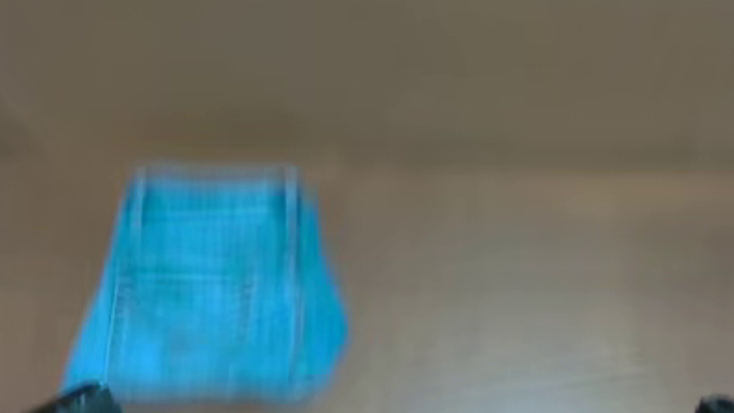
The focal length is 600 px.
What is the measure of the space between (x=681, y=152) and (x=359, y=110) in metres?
0.424

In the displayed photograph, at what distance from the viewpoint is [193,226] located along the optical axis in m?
0.641

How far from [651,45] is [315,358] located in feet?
1.571

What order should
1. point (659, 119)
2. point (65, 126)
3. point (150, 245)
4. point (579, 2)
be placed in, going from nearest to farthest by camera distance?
point (579, 2), point (150, 245), point (659, 119), point (65, 126)

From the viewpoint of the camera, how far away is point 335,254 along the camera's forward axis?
69.7cm

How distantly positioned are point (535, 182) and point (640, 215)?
135 millimetres

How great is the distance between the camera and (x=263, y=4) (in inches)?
23.56

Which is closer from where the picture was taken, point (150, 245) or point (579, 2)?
point (579, 2)

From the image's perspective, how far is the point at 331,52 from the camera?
2.111ft

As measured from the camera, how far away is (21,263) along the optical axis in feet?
2.287

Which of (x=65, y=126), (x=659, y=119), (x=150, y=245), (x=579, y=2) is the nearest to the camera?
(x=579, y=2)

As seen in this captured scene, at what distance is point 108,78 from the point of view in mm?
690

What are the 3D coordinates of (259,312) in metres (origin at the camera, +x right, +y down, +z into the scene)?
(-0.104, 0.104, 0.600)

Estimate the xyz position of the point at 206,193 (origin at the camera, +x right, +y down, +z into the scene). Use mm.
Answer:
(-171, -14, 657)

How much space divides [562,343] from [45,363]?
0.529 m

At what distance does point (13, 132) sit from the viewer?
777 millimetres

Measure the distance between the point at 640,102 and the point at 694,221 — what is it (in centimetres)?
16.5

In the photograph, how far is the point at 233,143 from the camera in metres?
0.773

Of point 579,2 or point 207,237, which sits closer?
point 579,2

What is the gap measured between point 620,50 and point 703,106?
5.98 inches

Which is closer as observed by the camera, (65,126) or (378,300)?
(378,300)

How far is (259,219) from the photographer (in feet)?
2.120

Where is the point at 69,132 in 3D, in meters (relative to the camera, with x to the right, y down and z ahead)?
(-0.368, -0.092, 0.770)
